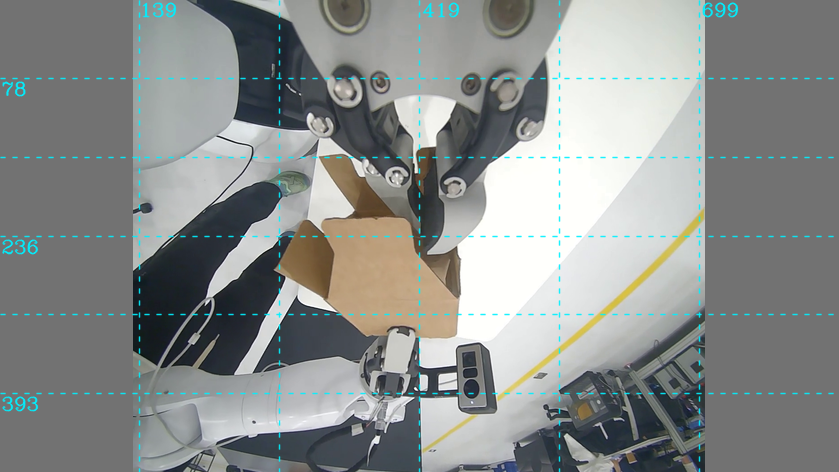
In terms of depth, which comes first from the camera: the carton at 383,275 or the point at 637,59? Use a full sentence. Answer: In this photo, of the carton at 383,275 and the point at 637,59, the one closer to the camera is the carton at 383,275.
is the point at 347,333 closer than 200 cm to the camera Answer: yes
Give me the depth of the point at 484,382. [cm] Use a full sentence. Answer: Relative to the camera, the point at 484,382 sits at a depth of 21.8 cm.
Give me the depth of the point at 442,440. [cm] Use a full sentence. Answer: The distance from the camera to the point at 442,440 is 326.6 cm.
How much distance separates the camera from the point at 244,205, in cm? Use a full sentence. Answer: Judging by eye, the point at 244,205 is 79.6 cm from the camera.
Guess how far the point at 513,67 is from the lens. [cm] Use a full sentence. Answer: Seen from the camera, the point at 513,67 lies at a depth of 5.5 cm.
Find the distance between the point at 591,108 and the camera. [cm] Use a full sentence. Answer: Relative to the camera, the point at 591,108 sits at a depth of 35.3 cm.
